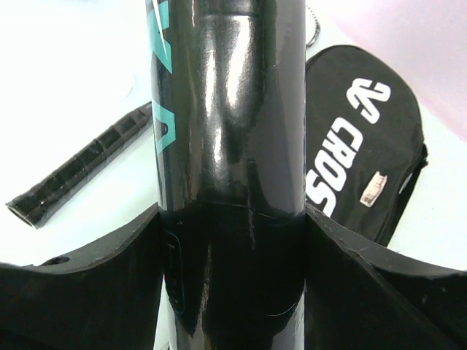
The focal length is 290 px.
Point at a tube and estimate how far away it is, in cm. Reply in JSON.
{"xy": [228, 62], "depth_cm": 9.4}
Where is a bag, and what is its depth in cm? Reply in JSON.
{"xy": [367, 153], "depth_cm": 41.2}
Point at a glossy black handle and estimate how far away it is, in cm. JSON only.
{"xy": [34, 205], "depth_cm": 23.6}
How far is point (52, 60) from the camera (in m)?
0.342
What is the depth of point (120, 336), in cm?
8.2
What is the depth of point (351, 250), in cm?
8.5
